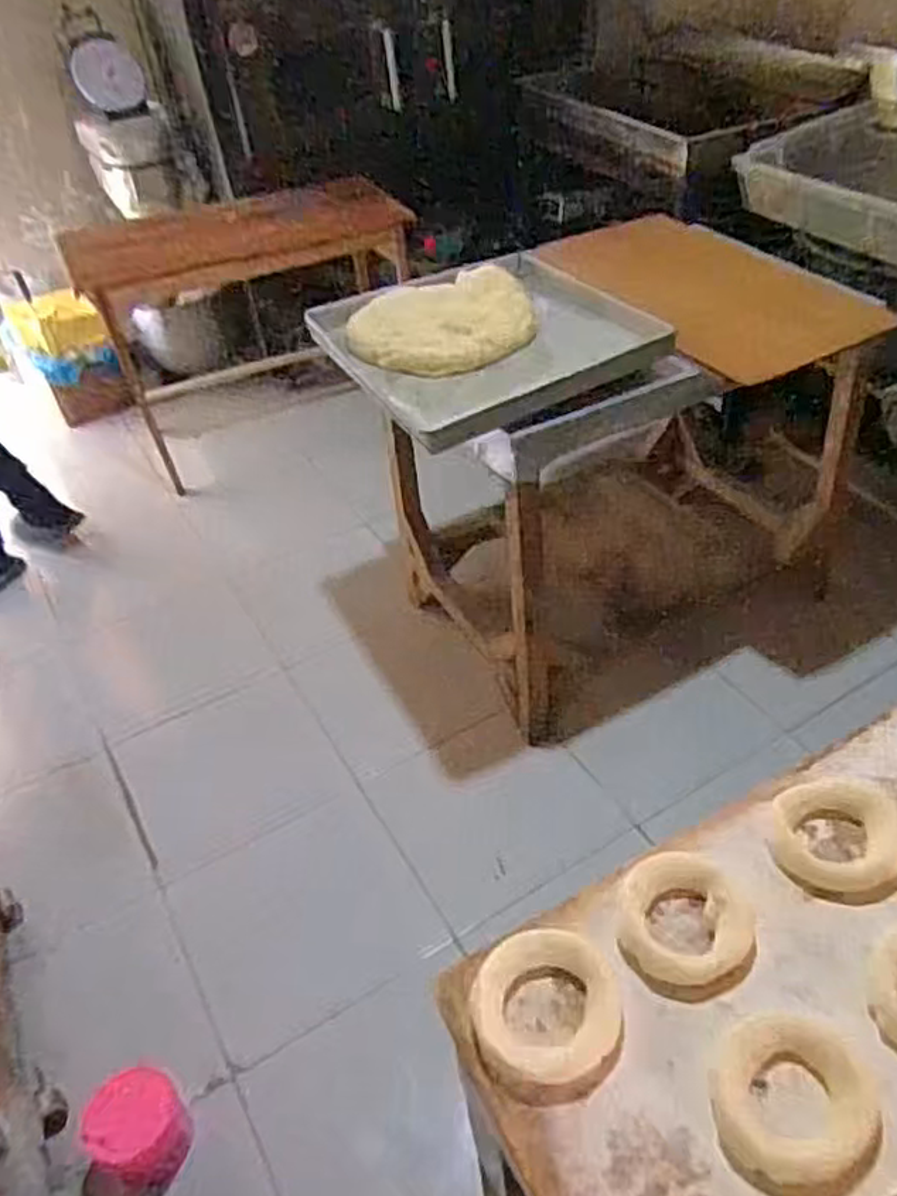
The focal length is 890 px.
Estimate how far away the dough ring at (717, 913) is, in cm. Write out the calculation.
Endpoints: (686, 851), (686, 992)
Physical span ≈ 8.5 cm
Span in the image = 992 − 851 = 141 px
Depth = focal length × physical span ÷ span in the image = 890 × 8.5 ÷ 141 = 53.7 cm
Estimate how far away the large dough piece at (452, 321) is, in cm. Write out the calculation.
Endpoints: (350, 351), (534, 303)
Physical span ≈ 34.7 cm
Span in the image = √((534 − 350)² + (351 − 303)²) = 190 px
Depth = focal length × physical span ÷ span in the image = 890 × 34.7 ÷ 190 = 162.5 cm
